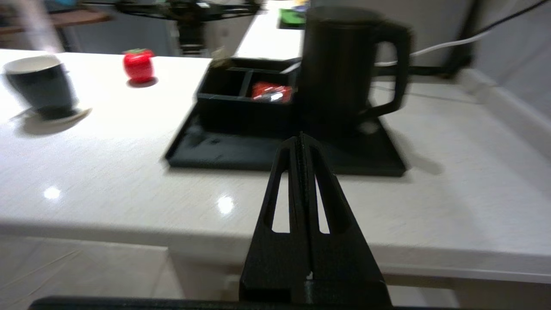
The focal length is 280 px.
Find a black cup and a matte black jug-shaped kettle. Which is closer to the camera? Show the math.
Black cup: at (35, 73), depth ≈ 44.4 cm
Matte black jug-shaped kettle: at (345, 31), depth ≈ 36.2 cm
Depths: 36.2 < 44.4
Closer to the camera: matte black jug-shaped kettle
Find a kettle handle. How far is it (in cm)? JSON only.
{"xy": [394, 33], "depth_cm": 36.4}
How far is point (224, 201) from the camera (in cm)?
33.3
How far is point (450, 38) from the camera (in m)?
0.692
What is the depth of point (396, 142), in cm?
45.0
